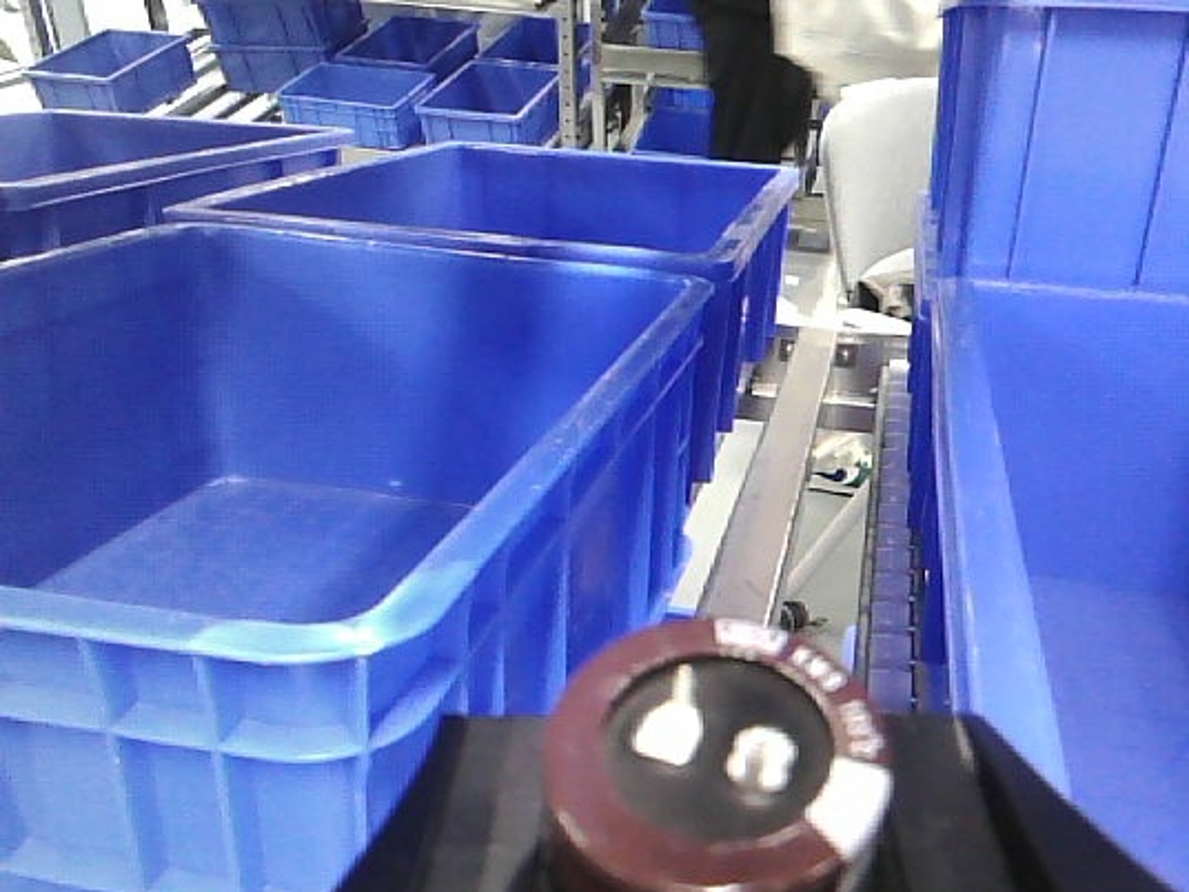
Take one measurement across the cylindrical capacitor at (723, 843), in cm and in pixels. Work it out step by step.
Real size ≈ 2.4 cm
Edge pixels: (553, 843), (872, 843)
Apparent size = 872 − 553 = 319 px
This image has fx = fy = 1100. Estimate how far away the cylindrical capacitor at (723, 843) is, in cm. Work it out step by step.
Distance = focal length × real size ÷ apparent size = 1100 × 2.4 ÷ 319 = 8.3 cm
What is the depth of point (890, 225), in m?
1.60
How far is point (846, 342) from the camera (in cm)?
108.6
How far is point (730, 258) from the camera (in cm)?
62.6
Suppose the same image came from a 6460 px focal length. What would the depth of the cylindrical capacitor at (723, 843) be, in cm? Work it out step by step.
Distance = focal length × real size ÷ apparent size = 6460 × 2.4 ÷ 319 = 48.6 cm
